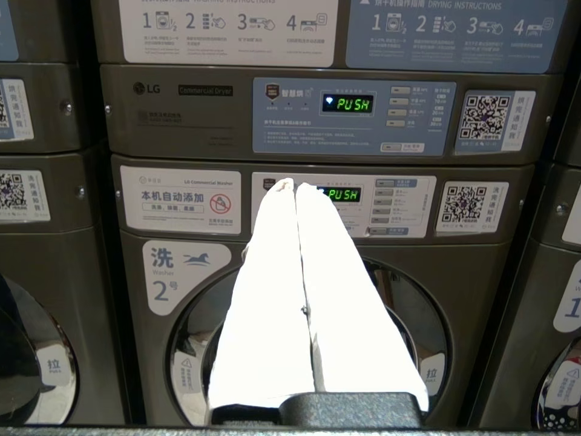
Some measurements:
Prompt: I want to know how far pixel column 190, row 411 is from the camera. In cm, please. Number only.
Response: 78.7

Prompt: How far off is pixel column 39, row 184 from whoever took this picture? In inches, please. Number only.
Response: 23.7

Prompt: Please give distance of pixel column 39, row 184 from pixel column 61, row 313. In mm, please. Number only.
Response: 254

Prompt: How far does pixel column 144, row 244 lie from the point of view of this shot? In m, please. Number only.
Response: 0.647

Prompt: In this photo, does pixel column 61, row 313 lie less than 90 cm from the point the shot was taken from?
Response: yes

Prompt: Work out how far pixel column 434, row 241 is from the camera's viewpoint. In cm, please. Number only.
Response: 67.2

